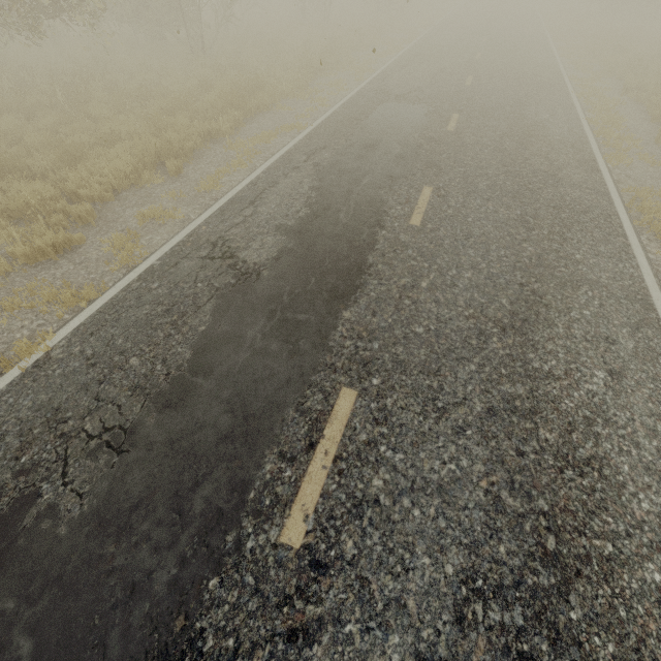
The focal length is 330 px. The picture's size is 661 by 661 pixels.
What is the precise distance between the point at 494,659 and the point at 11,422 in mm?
4596

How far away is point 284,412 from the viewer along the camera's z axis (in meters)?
3.33

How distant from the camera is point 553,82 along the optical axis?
1276cm

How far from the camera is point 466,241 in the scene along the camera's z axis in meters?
5.40

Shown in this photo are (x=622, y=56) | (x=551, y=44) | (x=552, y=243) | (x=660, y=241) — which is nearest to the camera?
(x=552, y=243)

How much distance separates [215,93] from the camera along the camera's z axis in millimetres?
10055

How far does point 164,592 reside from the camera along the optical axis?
2389mm

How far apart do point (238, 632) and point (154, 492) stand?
4.11ft

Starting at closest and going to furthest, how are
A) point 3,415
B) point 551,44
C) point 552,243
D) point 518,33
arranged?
point 3,415
point 552,243
point 551,44
point 518,33

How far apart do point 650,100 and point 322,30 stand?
17.9m

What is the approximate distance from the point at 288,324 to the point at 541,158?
7.71 metres

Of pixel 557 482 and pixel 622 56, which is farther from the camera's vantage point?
pixel 622 56

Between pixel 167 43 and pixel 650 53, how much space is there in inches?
926

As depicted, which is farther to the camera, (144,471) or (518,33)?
(518,33)

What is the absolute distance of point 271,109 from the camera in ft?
34.6

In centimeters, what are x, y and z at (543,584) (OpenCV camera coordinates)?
(160, 190, 248)

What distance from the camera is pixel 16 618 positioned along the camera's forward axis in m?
2.30

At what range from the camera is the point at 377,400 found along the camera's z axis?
135 inches

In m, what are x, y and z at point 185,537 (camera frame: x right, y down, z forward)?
(-1.15, 1.64, 2.61)

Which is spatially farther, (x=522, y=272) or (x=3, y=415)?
(x=522, y=272)

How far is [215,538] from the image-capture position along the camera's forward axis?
2609 mm

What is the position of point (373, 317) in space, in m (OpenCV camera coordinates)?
(0.55, -0.16, 4.21)

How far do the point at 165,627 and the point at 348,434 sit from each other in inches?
74.9
